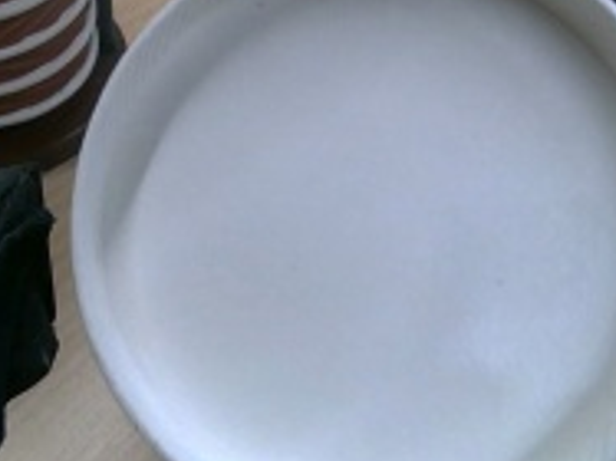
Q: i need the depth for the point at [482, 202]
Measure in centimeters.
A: 7.6 cm
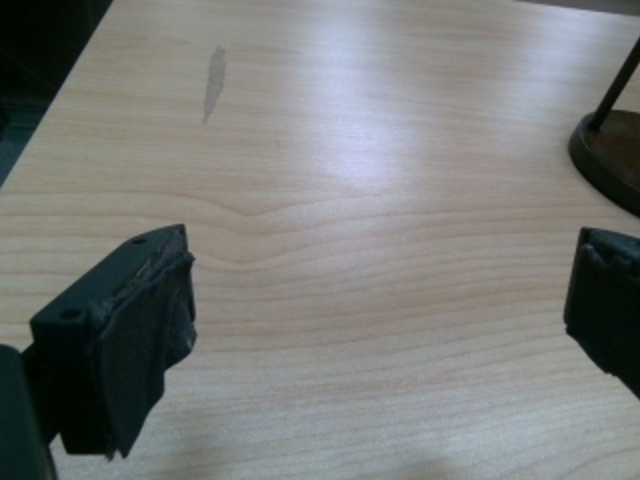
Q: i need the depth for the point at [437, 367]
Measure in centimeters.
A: 13.6 cm
